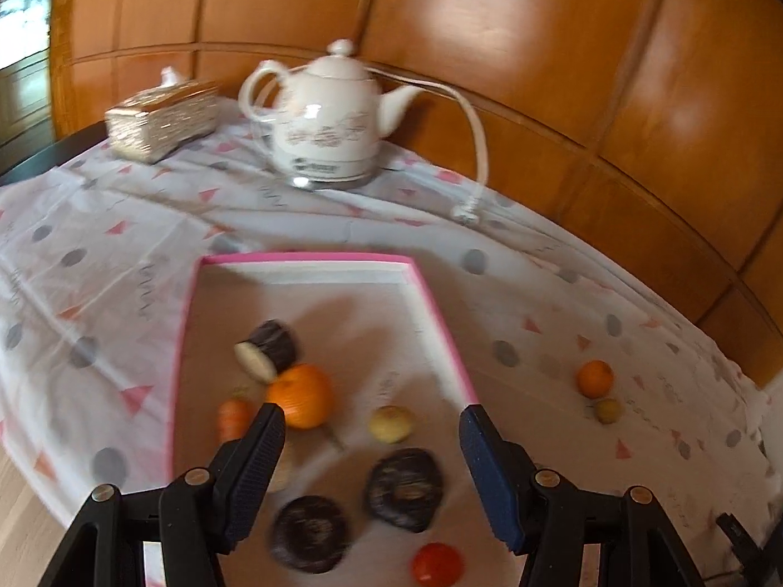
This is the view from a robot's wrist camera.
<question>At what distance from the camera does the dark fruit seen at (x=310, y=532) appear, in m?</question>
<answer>0.147 m.</answer>
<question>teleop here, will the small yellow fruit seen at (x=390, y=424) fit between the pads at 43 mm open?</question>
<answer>Yes.</answer>
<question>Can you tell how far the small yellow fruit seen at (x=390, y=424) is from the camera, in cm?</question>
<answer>20.3 cm.</answer>
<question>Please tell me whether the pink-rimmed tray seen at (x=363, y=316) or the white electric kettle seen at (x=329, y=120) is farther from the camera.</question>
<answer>The white electric kettle.</answer>
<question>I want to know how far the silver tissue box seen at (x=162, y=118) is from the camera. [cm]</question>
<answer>37.4 cm.</answer>
